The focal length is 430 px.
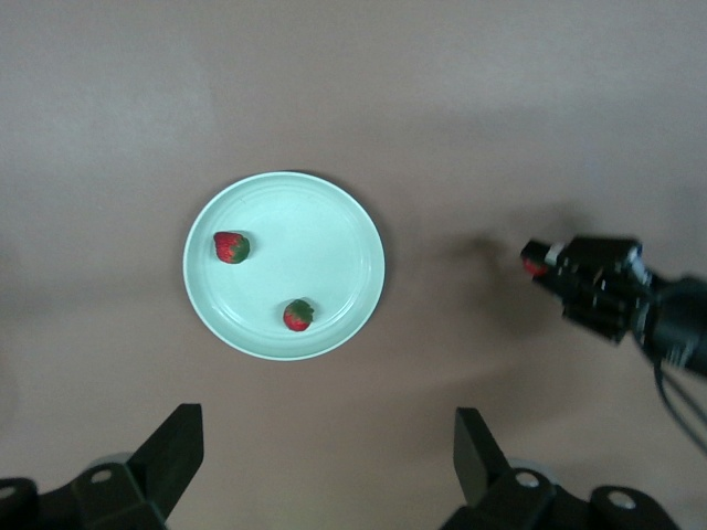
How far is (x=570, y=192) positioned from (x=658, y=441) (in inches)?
15.93

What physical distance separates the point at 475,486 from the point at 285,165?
1.169 ft

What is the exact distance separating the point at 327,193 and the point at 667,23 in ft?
1.233

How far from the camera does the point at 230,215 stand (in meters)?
0.424

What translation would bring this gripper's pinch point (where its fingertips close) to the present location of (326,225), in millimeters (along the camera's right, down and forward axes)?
(-21, -108, 278)

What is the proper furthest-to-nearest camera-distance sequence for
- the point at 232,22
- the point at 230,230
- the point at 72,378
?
1. the point at 72,378
2. the point at 230,230
3. the point at 232,22

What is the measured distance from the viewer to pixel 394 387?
1.703 ft

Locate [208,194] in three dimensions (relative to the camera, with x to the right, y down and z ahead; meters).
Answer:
(-0.147, -0.074, 0.421)

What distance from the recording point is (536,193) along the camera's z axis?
461 mm

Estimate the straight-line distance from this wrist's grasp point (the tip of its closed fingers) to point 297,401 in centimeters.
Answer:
36.2

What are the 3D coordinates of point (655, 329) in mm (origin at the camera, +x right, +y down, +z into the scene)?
(238, 48, 338)

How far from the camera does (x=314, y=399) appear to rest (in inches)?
20.10

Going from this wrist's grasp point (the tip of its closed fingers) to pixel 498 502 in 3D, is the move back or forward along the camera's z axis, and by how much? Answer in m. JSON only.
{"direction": "back", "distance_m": 0.070}

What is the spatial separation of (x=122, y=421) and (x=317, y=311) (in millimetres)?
262

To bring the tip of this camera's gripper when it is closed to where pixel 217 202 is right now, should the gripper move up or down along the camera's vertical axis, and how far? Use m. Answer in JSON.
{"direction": "up", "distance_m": 0.125}

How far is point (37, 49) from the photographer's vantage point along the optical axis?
365mm

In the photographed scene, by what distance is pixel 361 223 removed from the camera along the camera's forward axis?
435 millimetres

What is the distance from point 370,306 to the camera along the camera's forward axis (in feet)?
1.499

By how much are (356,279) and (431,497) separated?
34.0cm

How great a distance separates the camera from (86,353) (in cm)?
45.8

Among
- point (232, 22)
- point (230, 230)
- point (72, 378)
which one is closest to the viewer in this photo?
point (232, 22)

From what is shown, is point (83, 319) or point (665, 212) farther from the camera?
point (665, 212)

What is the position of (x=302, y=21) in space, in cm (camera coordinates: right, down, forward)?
(-4.9, -22.4, 38.3)

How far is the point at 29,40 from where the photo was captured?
36.3cm

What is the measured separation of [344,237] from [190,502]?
394mm

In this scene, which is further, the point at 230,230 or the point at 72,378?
the point at 72,378
